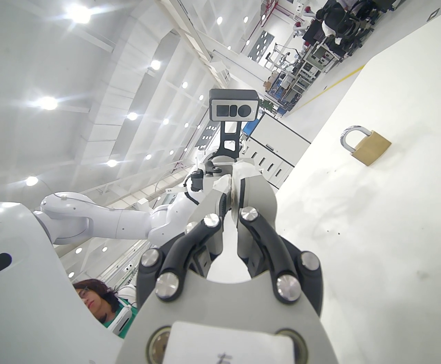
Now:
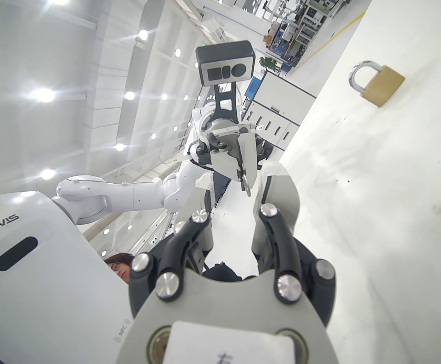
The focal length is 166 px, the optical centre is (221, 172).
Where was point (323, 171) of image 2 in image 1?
[314, 218]
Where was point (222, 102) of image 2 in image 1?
[226, 141]
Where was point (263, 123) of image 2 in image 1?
[257, 159]
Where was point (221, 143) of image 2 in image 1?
moved
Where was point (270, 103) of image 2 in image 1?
[265, 141]
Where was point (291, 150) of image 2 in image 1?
[284, 191]
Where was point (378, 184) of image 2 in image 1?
[367, 240]
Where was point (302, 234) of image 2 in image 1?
hidden
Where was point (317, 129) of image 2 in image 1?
[309, 176]
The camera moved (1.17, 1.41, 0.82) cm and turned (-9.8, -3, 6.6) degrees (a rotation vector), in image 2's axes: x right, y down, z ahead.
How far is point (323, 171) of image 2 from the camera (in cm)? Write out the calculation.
Match in image 1: (314, 218)
Lens distortion: small
With the camera's turn undone = (314, 218) rotated by (9.8, 3, -6.6) degrees = (326, 178)
Disparity in y = 178 - 171 = 7 px, too small to triangulate
Depth ~ 28.2 cm
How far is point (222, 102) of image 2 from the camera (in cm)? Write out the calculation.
Match in image 1: (226, 141)
Lens distortion: small
With the camera's turn undone = (226, 141) rotated by (9.8, 3, -6.6) degrees = (230, 109)
Disparity in x = 230 - 222 = 8 px, too small to triangulate
Depth ~ 27.4 cm
